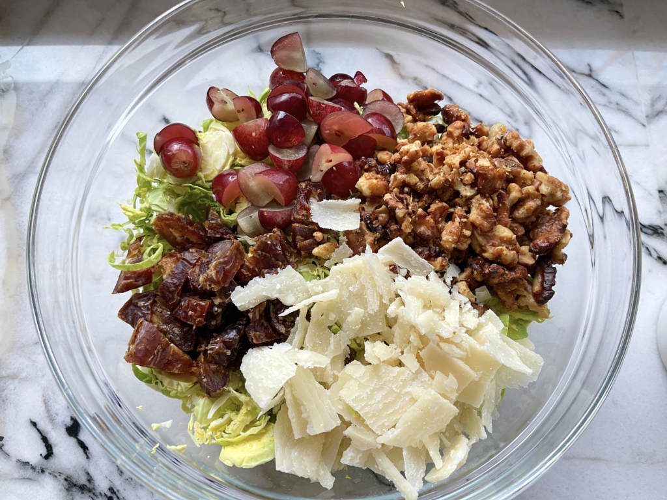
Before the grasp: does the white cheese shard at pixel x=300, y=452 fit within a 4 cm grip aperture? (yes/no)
Yes
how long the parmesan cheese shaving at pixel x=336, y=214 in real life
Approximately 2.2 cm
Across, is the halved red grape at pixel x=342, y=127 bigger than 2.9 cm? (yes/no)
No
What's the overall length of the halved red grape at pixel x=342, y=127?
Approximately 2.3 cm
